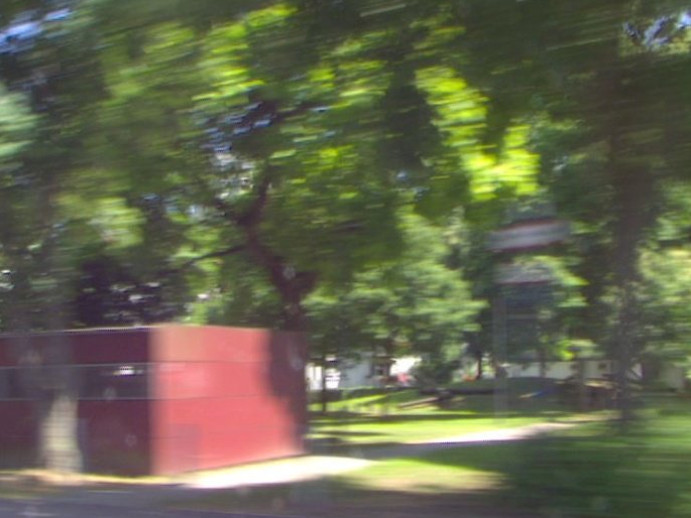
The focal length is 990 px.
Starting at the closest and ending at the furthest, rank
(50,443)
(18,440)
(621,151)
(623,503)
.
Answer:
(623,503) < (621,151) < (50,443) < (18,440)

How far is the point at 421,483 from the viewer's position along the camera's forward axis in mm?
13153

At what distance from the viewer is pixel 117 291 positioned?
1181 inches

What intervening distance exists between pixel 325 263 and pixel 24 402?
34.3 feet

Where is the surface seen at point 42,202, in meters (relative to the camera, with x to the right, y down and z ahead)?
(-4.23, -0.79, 13.63)

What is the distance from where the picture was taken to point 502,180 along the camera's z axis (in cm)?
2578

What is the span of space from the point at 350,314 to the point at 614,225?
25731 mm

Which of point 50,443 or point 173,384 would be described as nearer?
point 50,443

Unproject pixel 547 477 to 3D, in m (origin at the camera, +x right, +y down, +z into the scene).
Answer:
(1.80, 1.91, 9.12)

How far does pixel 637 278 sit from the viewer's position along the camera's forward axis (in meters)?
9.65

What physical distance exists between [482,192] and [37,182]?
38.6 ft

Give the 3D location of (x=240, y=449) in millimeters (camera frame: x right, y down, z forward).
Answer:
(-1803, 3133, 16662)

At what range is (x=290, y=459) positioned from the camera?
19.0 meters

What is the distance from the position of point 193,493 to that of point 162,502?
1.79 meters

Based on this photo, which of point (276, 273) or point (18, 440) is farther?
point (276, 273)

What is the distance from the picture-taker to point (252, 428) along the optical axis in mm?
17043

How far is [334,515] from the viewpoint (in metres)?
10.2

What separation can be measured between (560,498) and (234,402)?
837 cm

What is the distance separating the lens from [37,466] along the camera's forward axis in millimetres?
15395

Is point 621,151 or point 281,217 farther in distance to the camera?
point 281,217

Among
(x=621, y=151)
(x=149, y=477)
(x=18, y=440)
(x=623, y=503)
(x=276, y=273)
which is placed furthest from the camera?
(x=276, y=273)

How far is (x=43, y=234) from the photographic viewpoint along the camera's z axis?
13560mm

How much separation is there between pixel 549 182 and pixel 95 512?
32.3m
